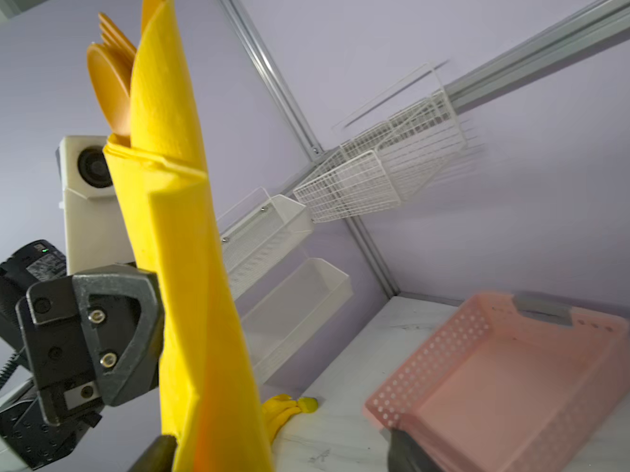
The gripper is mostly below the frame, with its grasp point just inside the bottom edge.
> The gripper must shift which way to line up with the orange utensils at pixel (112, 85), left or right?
left
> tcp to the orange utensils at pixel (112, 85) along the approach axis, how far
~7.9 cm
